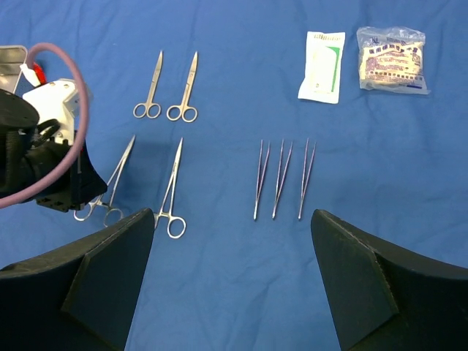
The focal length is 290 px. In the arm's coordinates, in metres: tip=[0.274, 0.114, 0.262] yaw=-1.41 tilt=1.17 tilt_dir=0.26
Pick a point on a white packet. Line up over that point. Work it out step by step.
White packet: at (324, 47)
Spot straight below the gripper: (271, 241)
Gap right in the picture ~ 0.094 m
Gap up in the picture ~ 0.303 m
Picture right, in the arm's axes = (cos(yaw), sin(yaw)) = (cos(-1.41), sin(-1.41)) = (0.160, -0.987)
Picture up, in the arm's axes = (-sin(yaw), cos(yaw)) = (0.987, 0.160)
Move = gap right * picture right + gap up * picture up = 0.094 * (0.160, -0.987) + 0.303 * (0.987, 0.160) = (0.314, -0.044) m
Goal = tip + move = (0.274, 0.114) + (0.314, -0.044) = (0.588, 0.070) m
Distance to move = sqrt(0.314**2 + (-0.044)**2) = 0.317 m
Lined up before the move (within 0.02 m)? 0.317 >= 0.02, so no
